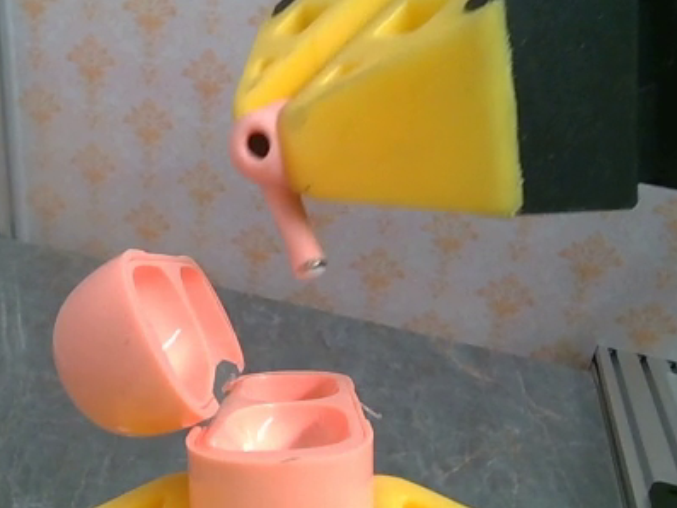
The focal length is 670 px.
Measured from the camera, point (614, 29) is 11.4 centimeters away.
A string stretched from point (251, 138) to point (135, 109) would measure 68.7 centimeters.
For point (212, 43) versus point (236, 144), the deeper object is point (212, 43).
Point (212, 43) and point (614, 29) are 64.1 centimeters apart.
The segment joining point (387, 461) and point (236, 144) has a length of 45.5 centimeters.
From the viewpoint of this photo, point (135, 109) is 74.7 centimeters away.
